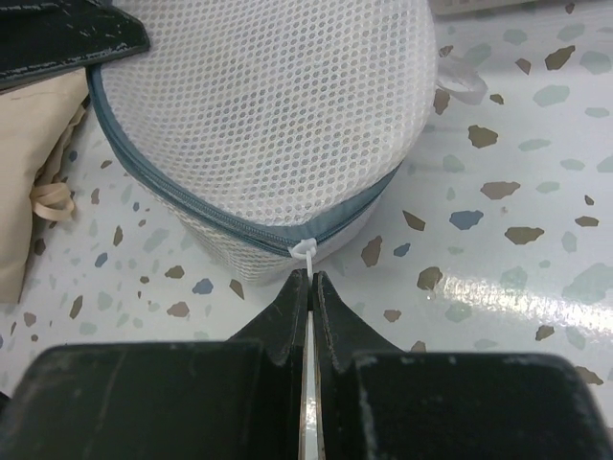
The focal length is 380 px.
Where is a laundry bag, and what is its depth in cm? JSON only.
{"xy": [269, 117], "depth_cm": 16.3}
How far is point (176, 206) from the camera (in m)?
0.15
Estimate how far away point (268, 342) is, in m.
0.08
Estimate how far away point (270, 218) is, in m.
0.14
